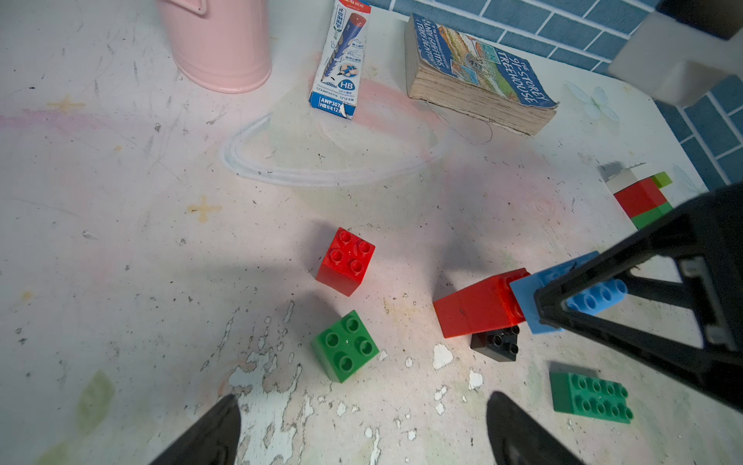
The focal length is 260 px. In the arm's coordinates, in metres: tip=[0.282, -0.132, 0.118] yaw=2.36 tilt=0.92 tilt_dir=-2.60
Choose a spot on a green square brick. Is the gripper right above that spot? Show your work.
Green square brick: at (344, 346)
Going straight down, the gripper lands at: (317, 383)
Gap right in the image ≈ 0.010 m
Gap up in the image ≈ 0.021 m
Image right, in the arm's axes = (cos(yaw), sin(yaw)) = (cos(2.36), sin(2.36)) = (-0.710, 0.704)
Image up, in the arm's axes = (-sin(yaw), cos(yaw)) = (-0.704, -0.710)
Move = gap right × image right + gap up × image up = 0.010 × (-0.710, 0.704) + 0.021 × (-0.704, -0.710) = (-0.022, -0.008) m
Goal = tip + move = (0.282, -0.132) + (-0.022, -0.008) = (0.260, -0.140) m
Distance to move = √((-0.022)² + (-0.008)²) = 0.023 m
Lined up (within 0.02 m)? 0.023 ≥ 0.02, so no
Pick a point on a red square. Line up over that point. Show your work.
Red square: at (344, 265)
Going straight down, the gripper lands at: (317, 383)
Gap right in the image ≈ 0.009 m
Gap up in the image ≈ 0.074 m
Image right, in the arm's axes = (cos(yaw), sin(yaw)) = (cos(2.36), sin(2.36)) = (-0.710, 0.704)
Image up, in the arm's axes = (-sin(yaw), cos(yaw)) = (-0.704, -0.710)
Move = gap right × image right + gap up × image up = 0.009 × (-0.710, 0.704) + 0.074 × (-0.704, -0.710) = (-0.058, -0.046) m
Goal = tip + move = (0.282, -0.132) + (-0.058, -0.046) = (0.224, -0.178) m
Distance to move = √((-0.058)² + (-0.046)²) = 0.074 m
Lined up to begin with (within 0.02 m)? 0.074 ≥ 0.02, so no
